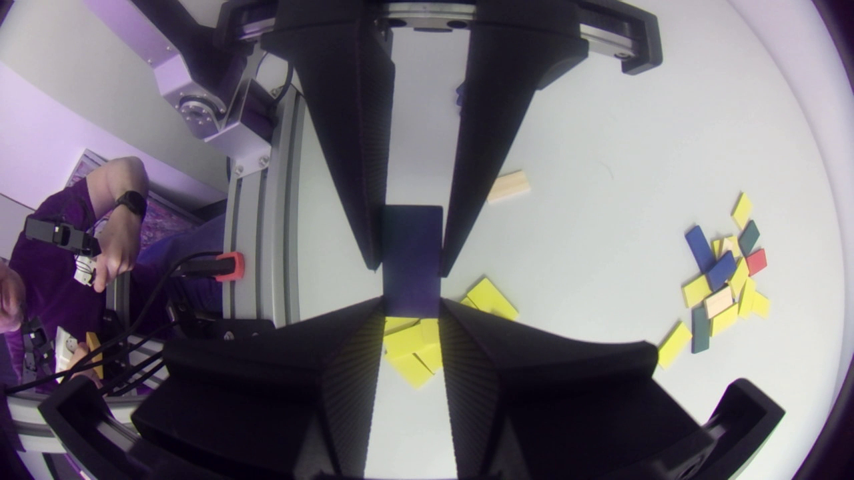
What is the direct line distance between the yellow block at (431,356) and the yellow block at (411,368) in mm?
21 mm
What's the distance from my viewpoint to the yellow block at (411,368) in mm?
236 mm
